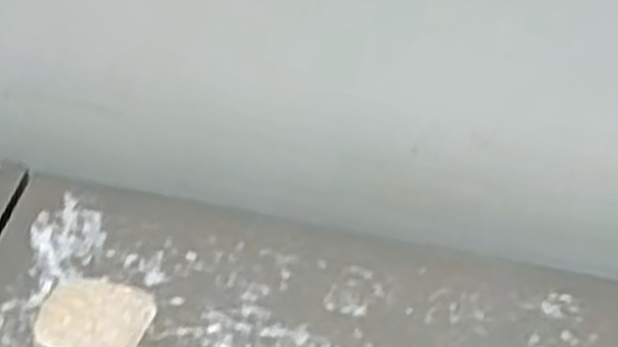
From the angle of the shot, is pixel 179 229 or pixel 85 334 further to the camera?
pixel 179 229

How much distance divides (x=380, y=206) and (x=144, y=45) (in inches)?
9.97

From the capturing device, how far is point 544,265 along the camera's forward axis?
87.1 centimetres

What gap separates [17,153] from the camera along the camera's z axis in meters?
0.874

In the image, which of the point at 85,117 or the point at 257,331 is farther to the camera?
the point at 85,117

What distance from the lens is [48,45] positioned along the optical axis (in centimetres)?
87.4

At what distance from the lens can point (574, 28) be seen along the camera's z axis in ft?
2.823

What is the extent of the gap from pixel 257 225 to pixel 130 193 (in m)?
0.116

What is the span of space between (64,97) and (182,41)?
117 millimetres

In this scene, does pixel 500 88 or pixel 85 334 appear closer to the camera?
pixel 85 334

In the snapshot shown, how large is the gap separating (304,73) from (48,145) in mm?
236

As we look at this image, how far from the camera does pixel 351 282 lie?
0.825 metres

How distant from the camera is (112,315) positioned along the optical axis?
765mm

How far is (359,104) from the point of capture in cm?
88.3

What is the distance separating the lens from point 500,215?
34.25 inches

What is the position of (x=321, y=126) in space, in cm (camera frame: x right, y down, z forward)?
(1.0, -4.2, 88.1)

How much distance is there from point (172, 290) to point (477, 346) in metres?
0.244

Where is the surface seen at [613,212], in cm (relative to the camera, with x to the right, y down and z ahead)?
(25.6, 3.3, 86.0)

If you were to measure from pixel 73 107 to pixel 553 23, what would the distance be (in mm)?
425

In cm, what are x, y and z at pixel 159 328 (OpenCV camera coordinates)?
(-11.5, 11.9, 76.4)

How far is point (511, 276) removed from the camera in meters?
0.861
